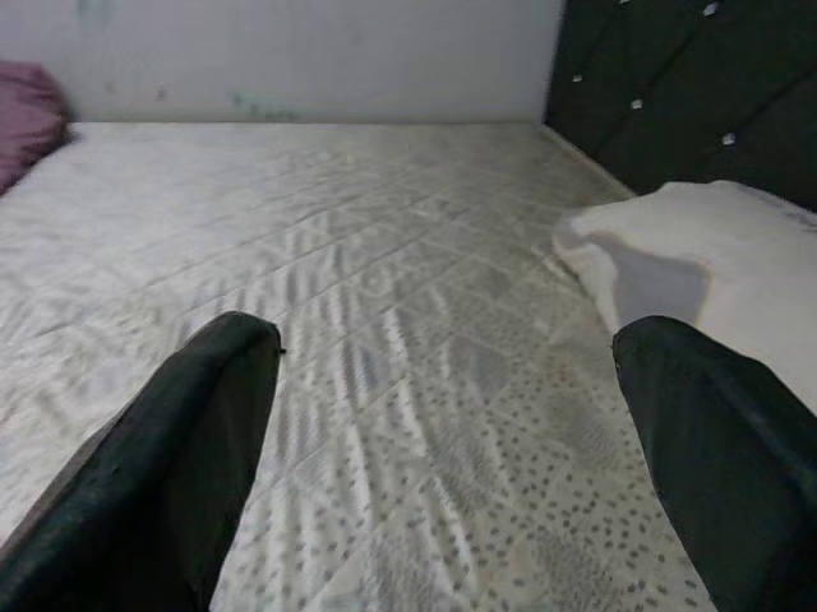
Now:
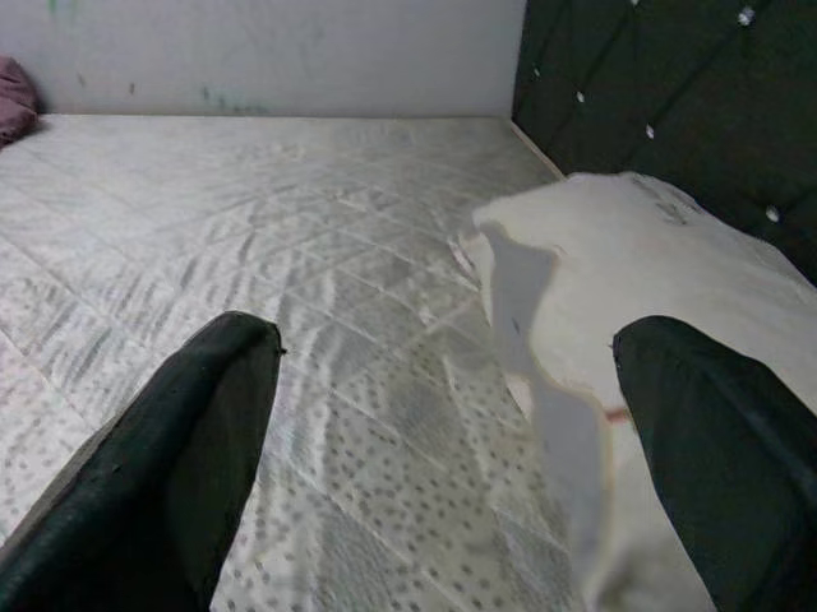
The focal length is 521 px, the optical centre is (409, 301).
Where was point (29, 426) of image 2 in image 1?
hidden
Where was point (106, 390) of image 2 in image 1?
hidden
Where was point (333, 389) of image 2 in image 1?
[487, 406]
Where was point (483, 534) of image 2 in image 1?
hidden
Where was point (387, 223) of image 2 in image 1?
[467, 233]
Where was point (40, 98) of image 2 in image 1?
[67, 106]
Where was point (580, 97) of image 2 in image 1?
[636, 104]
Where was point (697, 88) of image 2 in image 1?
[792, 98]
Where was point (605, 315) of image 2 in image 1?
[783, 325]
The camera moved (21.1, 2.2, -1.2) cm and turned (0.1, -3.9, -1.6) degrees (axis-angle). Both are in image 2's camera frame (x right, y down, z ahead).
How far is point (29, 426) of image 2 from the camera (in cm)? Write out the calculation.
In image 1: hidden, so can't triangulate
Estimated depth ≈ 53.3 cm
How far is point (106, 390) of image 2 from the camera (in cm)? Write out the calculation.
In image 1: hidden, so can't triangulate
Estimated depth ≈ 57.5 cm
